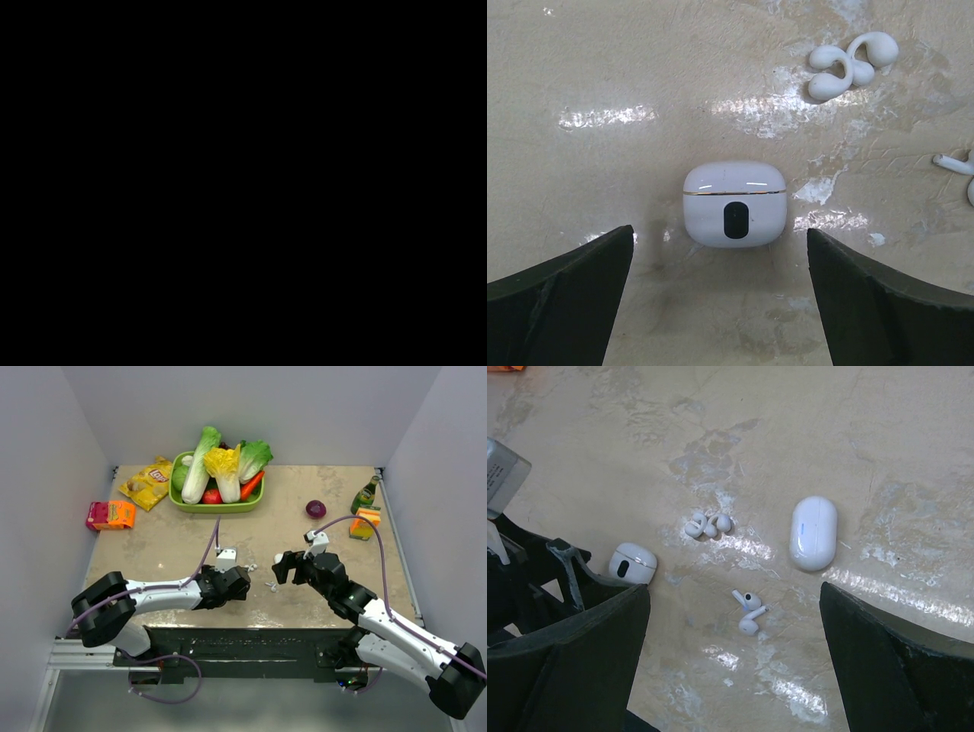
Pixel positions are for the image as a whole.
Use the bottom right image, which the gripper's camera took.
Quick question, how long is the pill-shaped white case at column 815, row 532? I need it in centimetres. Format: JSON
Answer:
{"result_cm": 6.7}
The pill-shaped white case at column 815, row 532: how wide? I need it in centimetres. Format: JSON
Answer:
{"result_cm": 4.0}
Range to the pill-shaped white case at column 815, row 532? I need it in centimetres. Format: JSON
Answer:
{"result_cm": 25.6}
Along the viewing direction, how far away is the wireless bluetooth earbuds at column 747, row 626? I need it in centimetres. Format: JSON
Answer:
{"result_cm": 27.1}
